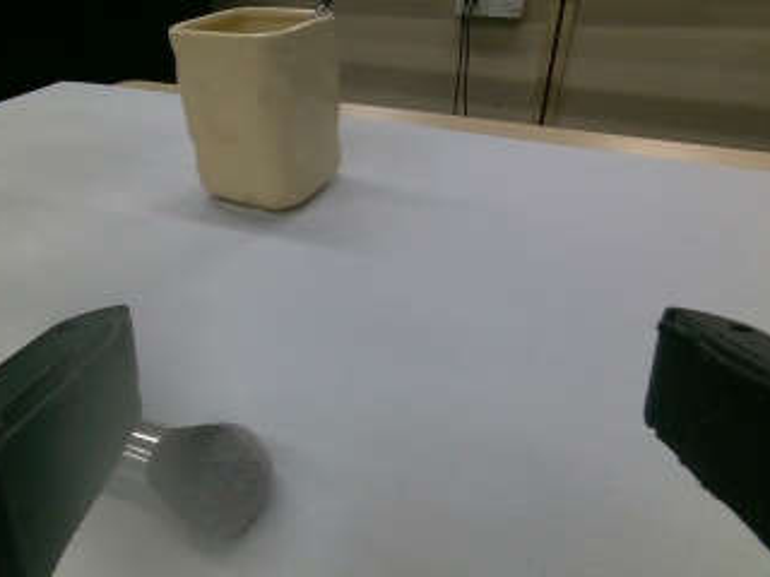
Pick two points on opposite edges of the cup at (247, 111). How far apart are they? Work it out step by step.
Actual size ≈ 9.5 cm
Endpoints: (189, 123), (337, 93)
Size in pixels = √((337 − 189)² + (123 − 93)²) = 151 px
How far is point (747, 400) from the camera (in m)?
0.071
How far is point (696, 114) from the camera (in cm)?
130.3
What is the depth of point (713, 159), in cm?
43.6
